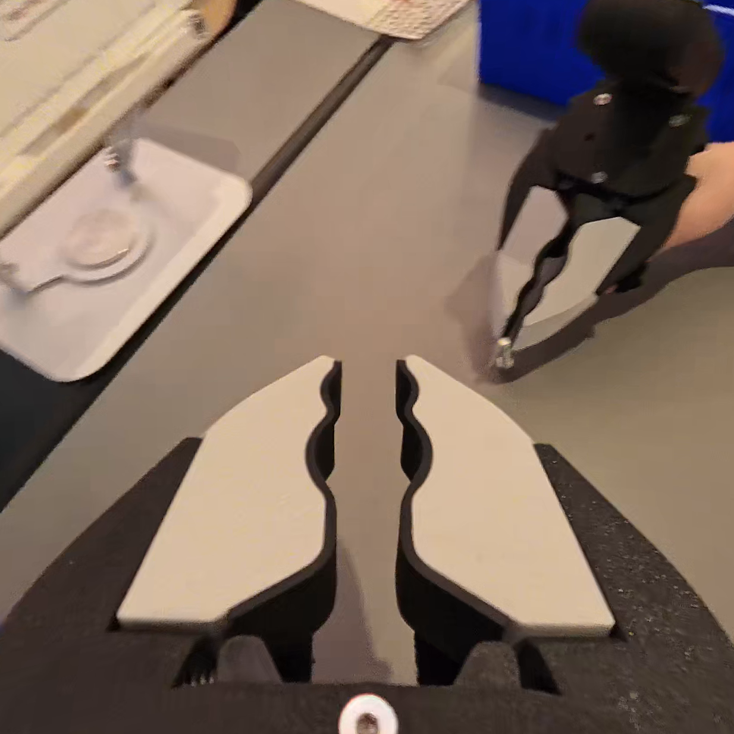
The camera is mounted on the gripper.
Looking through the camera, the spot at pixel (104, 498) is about 31.2 cm away.
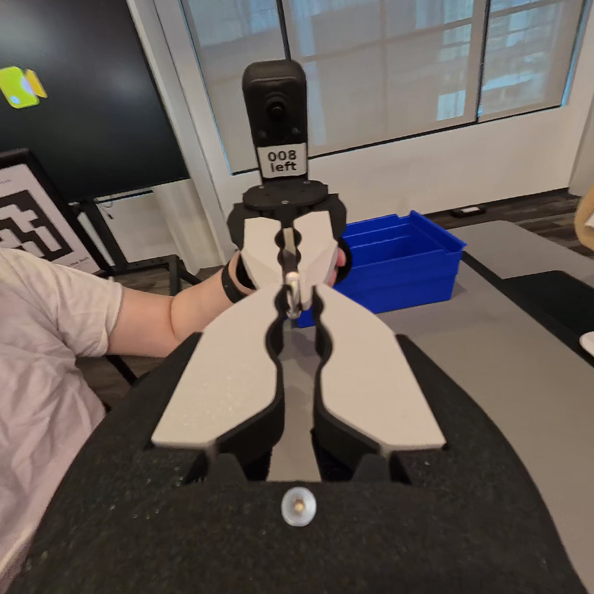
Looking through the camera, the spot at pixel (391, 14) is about 226.1 cm away.
